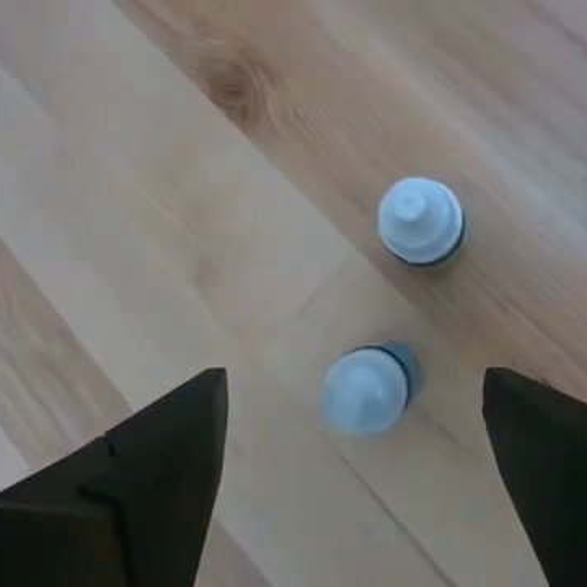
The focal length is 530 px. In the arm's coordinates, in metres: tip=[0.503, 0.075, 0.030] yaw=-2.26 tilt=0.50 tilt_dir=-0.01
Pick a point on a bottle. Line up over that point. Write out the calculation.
Bottle: pixel (421, 209)
Spot straight below the gripper: (356, 385)
Offset right in the image ≈ 0.013 m
Offset up in the image ≈ 0.036 m
Image right, in the arm's axes = (cos(yaw), sin(yaw)) = (cos(-2.26), sin(-2.26)) = (-0.636, -0.772)
Image up, in the arm's axes = (-sin(yaw), cos(yaw)) = (0.772, -0.636)
Move = offset right × image right + offset up × image up = 0.013 × (-0.636, -0.772) + 0.036 × (0.772, -0.636) = (0.020, -0.033) m
Goal = tip + move = (0.503, 0.075) + (0.020, -0.033) = (0.523, 0.042) m
Length of the move = √(0.020² + (-0.033)²) = 0.039 m
Lined up before moving (within 0.02 m)? 0.039 ≥ 0.02, so no
